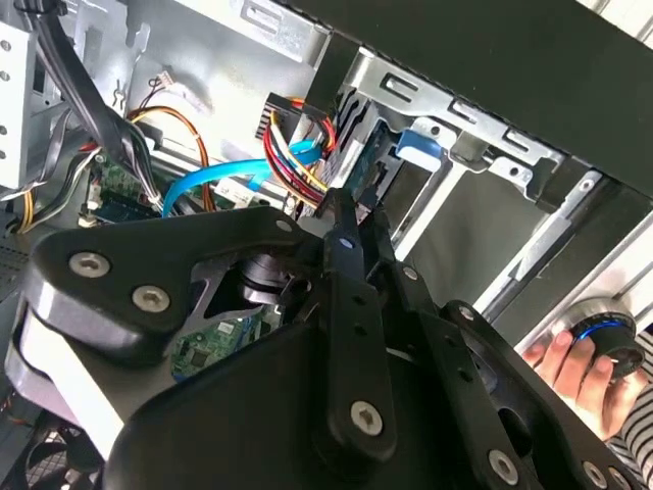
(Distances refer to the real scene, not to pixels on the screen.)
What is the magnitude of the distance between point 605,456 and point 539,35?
0.360 feet

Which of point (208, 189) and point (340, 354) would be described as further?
point (208, 189)

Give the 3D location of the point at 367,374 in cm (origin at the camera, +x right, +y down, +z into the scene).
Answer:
(0.8, 2.3, 7.2)

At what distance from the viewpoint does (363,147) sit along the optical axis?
163 millimetres

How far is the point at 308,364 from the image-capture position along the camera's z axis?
77mm

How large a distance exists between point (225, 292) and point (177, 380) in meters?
0.038

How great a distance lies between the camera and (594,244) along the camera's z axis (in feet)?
0.501

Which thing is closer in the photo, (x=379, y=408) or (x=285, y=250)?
(x=379, y=408)

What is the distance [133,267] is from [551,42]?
4.99 inches

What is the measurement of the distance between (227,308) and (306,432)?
1.88 inches

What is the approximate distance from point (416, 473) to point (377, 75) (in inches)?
4.30

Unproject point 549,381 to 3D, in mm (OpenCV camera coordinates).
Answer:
(216, 133, 385)

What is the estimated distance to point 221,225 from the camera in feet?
0.324

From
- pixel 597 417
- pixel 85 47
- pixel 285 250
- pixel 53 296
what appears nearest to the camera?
pixel 53 296

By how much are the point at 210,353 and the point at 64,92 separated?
29.7cm

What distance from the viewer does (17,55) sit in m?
0.131

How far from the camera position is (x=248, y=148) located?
1.029 feet

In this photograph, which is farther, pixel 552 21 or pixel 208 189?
pixel 208 189

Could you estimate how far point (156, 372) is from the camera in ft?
0.224

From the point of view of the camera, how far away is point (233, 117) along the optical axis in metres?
0.301

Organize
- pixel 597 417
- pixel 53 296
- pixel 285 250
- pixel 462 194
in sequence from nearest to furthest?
pixel 53 296
pixel 285 250
pixel 462 194
pixel 597 417

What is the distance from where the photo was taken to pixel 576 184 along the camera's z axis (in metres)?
0.145

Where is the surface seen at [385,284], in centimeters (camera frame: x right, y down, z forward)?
(1.9, 1.3, 12.4)
